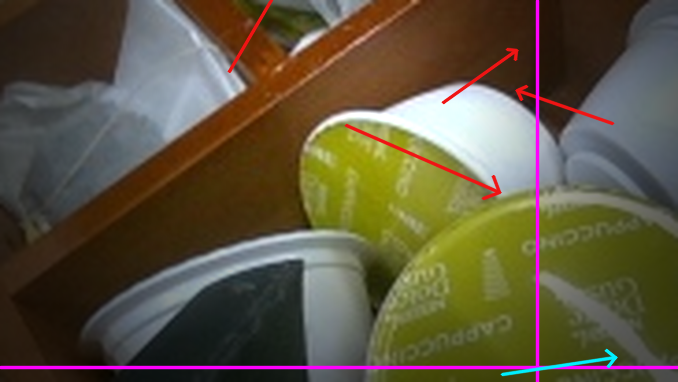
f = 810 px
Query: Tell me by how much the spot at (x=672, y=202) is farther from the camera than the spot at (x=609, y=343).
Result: 0.023m
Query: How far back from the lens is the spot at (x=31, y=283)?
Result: 0.142m
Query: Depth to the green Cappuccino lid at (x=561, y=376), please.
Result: 0.099m
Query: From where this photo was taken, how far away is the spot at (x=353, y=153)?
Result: 0.145m
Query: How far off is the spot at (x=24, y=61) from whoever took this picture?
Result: 0.190m
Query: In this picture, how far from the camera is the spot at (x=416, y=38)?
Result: 0.158m
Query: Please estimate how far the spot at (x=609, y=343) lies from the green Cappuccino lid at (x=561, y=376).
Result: 0.008m
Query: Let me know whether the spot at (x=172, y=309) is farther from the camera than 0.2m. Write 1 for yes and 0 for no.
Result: 0
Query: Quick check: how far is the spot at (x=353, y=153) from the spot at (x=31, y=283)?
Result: 0.056m
